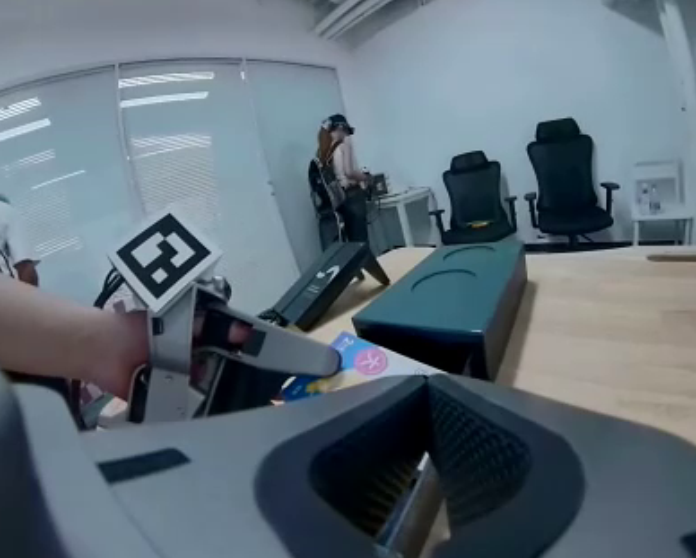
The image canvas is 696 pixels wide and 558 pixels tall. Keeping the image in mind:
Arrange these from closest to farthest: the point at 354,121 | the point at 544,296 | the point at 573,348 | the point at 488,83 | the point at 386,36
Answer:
the point at 573,348
the point at 544,296
the point at 488,83
the point at 386,36
the point at 354,121

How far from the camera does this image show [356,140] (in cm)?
310.5

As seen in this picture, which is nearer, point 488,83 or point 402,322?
point 402,322

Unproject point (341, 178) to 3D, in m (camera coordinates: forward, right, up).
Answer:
(2.186, -0.075, 0.823)

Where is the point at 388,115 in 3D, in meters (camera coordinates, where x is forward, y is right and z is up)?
(2.634, 0.364, 1.777)

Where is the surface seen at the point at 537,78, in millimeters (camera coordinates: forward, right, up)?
(1425, 1404, 1596)

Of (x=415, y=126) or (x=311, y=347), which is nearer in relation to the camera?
(x=311, y=347)

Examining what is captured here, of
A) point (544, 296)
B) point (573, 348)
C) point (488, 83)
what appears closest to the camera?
point (573, 348)

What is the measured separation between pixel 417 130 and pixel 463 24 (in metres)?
1.133

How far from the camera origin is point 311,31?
2.413 m

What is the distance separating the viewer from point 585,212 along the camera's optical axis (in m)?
1.370

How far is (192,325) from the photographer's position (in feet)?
0.670

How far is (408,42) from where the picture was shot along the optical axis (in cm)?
211.0

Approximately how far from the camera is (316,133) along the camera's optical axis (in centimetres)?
274.8

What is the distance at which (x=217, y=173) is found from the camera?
2.288m

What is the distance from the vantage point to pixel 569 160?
1.448 meters

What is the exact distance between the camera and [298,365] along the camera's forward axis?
0.219 m

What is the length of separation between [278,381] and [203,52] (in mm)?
2942

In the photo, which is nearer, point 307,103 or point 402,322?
point 402,322

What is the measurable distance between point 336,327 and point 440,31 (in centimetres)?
286.5

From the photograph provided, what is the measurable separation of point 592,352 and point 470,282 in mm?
152

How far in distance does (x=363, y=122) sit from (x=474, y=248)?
10.155 feet

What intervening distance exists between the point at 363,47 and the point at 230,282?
2895 millimetres
